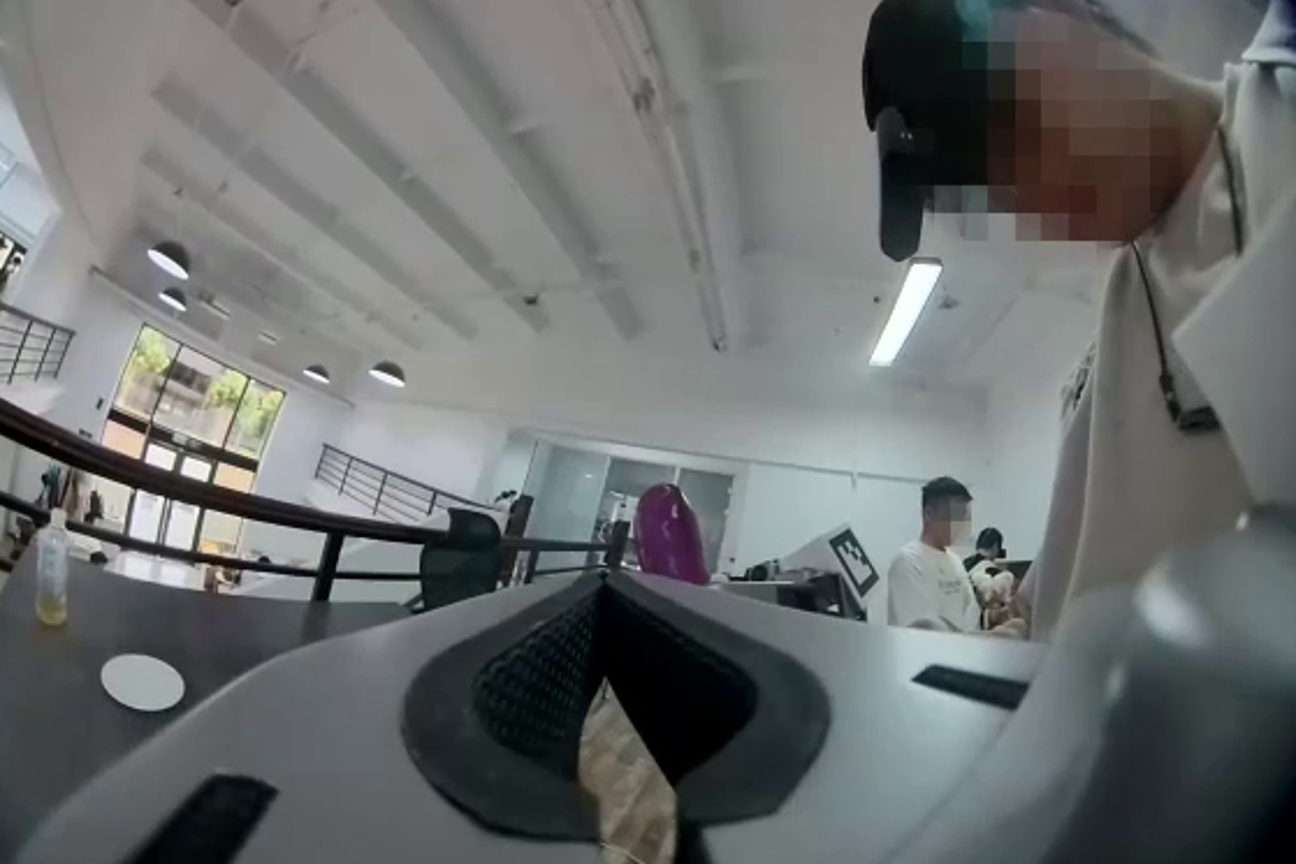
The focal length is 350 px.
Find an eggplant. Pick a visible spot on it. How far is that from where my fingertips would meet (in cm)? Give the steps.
Where the fingertips would meet: at (631, 565), depth ≈ 11.0 cm
Eggplant: at (673, 531), depth ≈ 21.9 cm
Forward = object depth − fingertip depth = 21.9 − 11.0 = 10.9 cm
Right of the fingertips ≈ 3.5 cm
Down from the fingertips ≈ 3.0 cm
Distance = √(forward² + right² + down²) = √(10.9² + 3.5² + 3.0²) = 11.8 cm
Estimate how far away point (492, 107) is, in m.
2.039
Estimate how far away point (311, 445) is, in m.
6.555
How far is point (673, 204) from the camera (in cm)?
235.1
